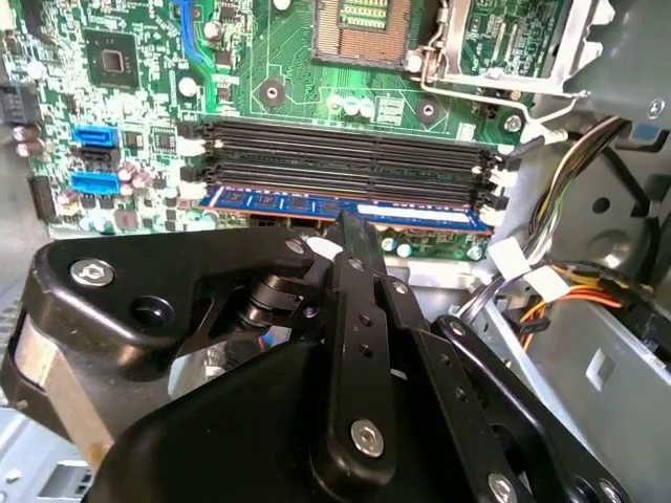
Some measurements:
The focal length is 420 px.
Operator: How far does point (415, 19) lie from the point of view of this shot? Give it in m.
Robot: 0.181 m.
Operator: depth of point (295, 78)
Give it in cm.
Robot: 19.1 cm.
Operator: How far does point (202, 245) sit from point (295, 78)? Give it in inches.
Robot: 5.0 in.
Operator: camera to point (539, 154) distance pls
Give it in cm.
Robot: 22.1 cm.
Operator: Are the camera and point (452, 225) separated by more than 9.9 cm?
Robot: Yep.
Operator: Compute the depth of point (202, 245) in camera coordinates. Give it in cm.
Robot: 9.2 cm.
